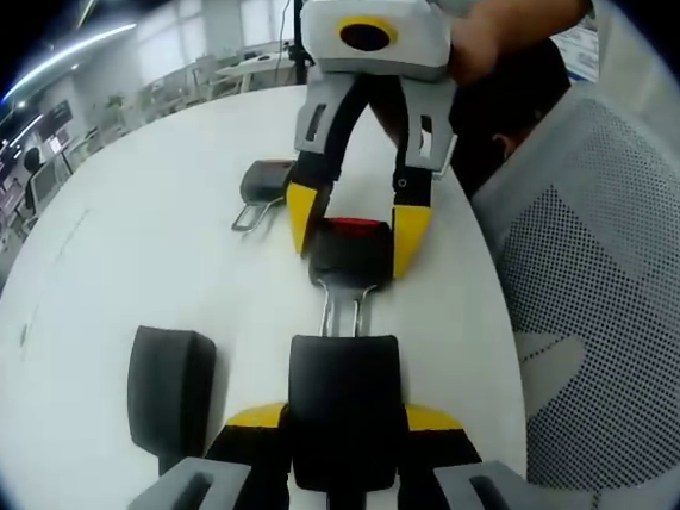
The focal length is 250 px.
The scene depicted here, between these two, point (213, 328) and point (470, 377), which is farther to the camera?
point (213, 328)

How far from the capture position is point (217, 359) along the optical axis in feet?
0.426

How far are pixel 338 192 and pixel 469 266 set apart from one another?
0.416ft

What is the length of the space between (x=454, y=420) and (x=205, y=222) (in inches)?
9.09

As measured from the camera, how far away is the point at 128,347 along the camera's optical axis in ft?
0.425

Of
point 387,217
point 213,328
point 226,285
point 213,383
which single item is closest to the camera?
point 213,383

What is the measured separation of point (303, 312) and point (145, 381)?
0.104m

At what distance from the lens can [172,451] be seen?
0.077 m

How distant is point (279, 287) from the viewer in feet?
0.529

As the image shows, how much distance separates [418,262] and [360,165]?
5.20 inches

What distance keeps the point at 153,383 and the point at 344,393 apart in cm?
10.1

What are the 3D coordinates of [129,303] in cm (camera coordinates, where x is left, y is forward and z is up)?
(17.4, 15.2, -3.4)

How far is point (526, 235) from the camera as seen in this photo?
6.72 inches

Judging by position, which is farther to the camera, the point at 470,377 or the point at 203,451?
the point at 470,377

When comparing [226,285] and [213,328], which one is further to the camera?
[226,285]

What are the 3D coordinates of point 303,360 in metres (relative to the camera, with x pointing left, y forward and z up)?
(0.018, 0.112, -0.050)

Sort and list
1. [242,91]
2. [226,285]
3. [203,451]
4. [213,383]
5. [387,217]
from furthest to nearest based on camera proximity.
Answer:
1. [242,91]
2. [387,217]
3. [226,285]
4. [213,383]
5. [203,451]

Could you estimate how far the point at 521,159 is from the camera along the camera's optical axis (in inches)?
6.82

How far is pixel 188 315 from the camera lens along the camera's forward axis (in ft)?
0.485

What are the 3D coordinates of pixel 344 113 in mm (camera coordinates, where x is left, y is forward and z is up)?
(-3, 150, 95)

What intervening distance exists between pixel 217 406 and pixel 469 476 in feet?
0.424

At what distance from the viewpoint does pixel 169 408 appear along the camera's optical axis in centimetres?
8.7

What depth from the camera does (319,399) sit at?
0.331 feet
